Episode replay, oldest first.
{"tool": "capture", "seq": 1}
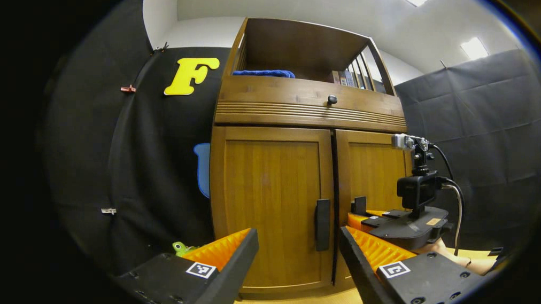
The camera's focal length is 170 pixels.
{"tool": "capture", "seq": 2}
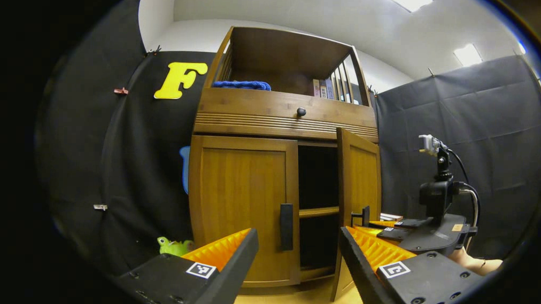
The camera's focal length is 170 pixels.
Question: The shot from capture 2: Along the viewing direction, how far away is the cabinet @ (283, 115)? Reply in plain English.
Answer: The camera is separated from the cabinet @ (283, 115) by 44.6 centimeters.

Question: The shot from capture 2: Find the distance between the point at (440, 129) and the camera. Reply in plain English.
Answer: The point at (440, 129) has a depth from the camera of 71.7 centimeters.

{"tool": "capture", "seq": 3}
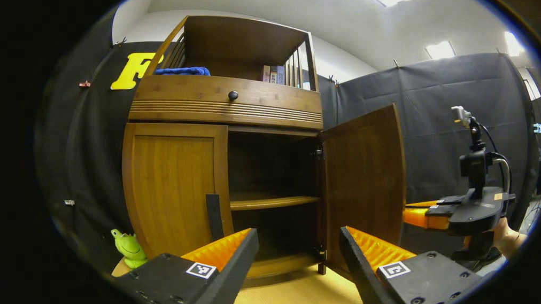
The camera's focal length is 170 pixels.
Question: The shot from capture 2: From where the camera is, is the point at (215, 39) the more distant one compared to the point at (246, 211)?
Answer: Yes

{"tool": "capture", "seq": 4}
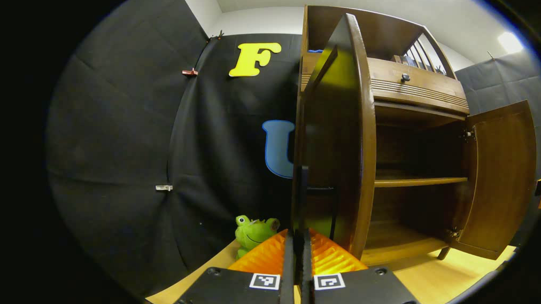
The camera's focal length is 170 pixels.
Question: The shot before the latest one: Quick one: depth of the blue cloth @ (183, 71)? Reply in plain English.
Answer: Measured from the camera, the blue cloth @ (183, 71) is 41.7 centimeters away.

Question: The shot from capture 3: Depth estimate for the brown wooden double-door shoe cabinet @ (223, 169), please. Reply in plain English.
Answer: From the lens, the brown wooden double-door shoe cabinet @ (223, 169) is about 39.2 centimeters away.

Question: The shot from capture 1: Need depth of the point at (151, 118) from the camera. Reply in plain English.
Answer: In camera coordinates, the point at (151, 118) has a depth of 74.1 centimeters.

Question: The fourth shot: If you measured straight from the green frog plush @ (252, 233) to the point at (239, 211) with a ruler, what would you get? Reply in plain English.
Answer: The segment joining the green frog plush @ (252, 233) and the point at (239, 211) has a length of 38.6 centimeters.

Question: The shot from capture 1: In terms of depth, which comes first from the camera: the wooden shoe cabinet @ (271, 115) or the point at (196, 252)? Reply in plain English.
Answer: Looking at the wooden shoe cabinet @ (271, 115) and the point at (196, 252), what sits nearer the lens is the point at (196, 252).

